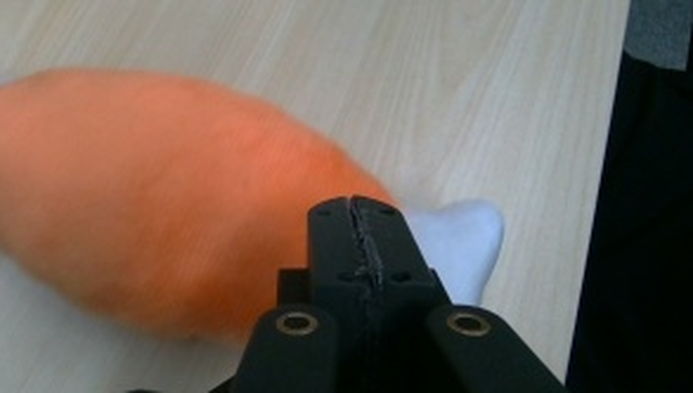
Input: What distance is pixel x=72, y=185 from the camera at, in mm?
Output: 123
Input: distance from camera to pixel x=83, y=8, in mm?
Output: 190
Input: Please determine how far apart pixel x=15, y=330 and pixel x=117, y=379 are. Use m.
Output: 0.035
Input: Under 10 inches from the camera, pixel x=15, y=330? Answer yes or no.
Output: yes
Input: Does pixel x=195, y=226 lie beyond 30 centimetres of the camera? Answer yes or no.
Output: no
